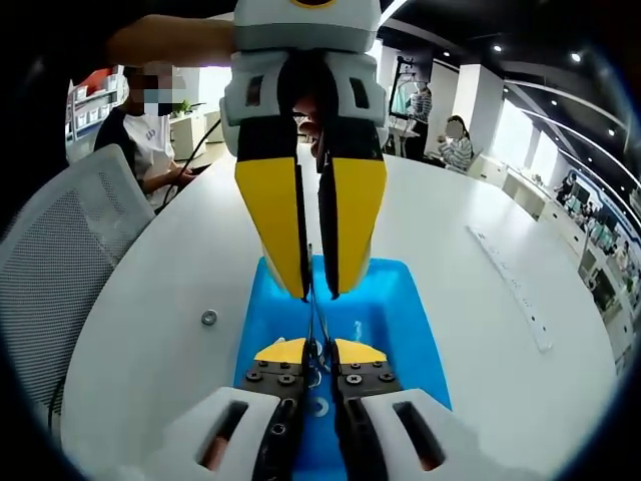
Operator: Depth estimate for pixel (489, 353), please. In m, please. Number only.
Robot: 0.152
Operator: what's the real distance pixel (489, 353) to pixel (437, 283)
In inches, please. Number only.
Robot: 4.4
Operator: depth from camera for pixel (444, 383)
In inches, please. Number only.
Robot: 3.6
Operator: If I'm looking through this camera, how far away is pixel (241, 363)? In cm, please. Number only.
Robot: 9.4
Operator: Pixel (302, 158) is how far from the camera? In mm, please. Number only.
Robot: 526
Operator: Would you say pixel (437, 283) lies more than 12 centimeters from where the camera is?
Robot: yes
